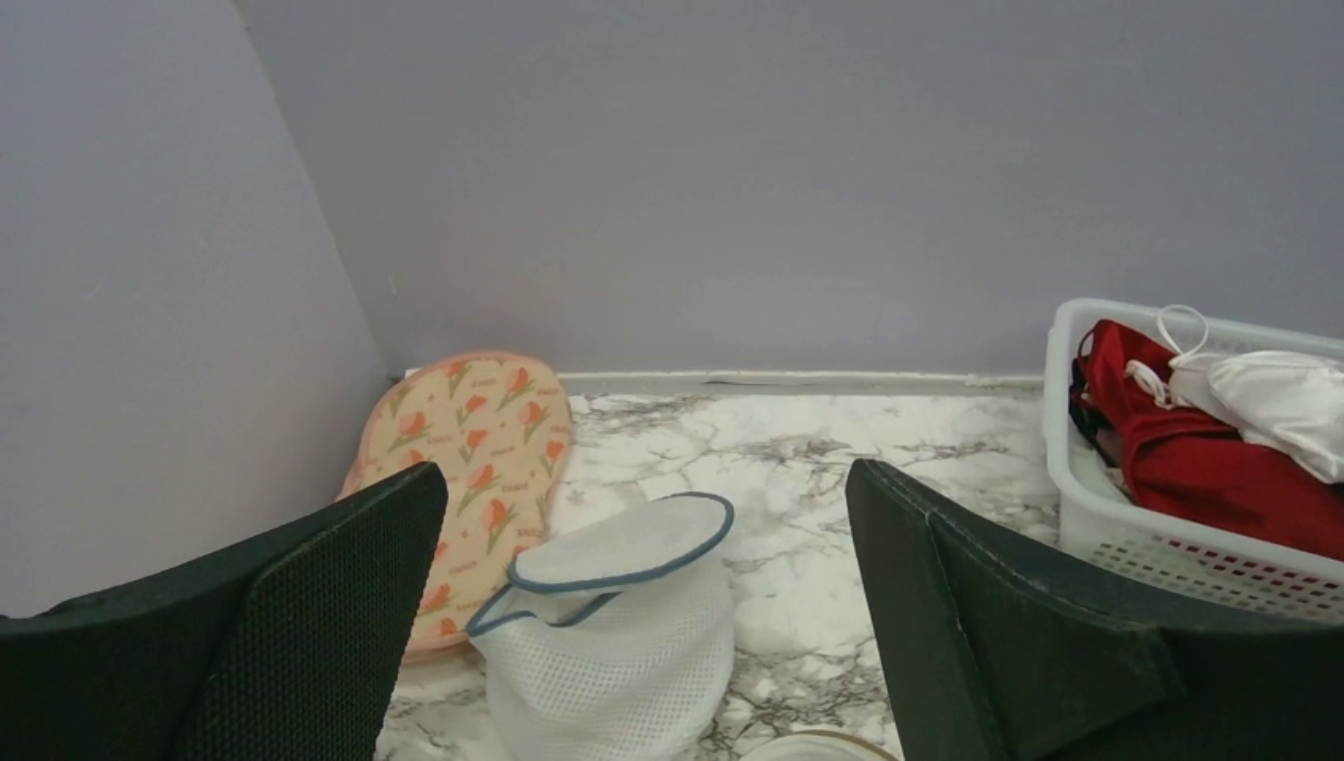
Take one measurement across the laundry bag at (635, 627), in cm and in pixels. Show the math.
Real size ≈ 16.7 cm
Opposite edges: (468, 627), (731, 627)
Size in the image = 731 - 468 = 263 px
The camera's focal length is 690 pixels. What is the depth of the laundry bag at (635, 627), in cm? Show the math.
Depth = focal length · real size / size in the image = 690 · 16.7 / 263 = 43.8 cm
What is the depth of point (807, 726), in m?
0.441
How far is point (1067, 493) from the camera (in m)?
0.448
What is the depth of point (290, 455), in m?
0.573
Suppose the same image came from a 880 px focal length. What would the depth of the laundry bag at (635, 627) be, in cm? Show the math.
Depth = focal length · real size / size in the image = 880 · 16.7 / 263 = 55.9 cm
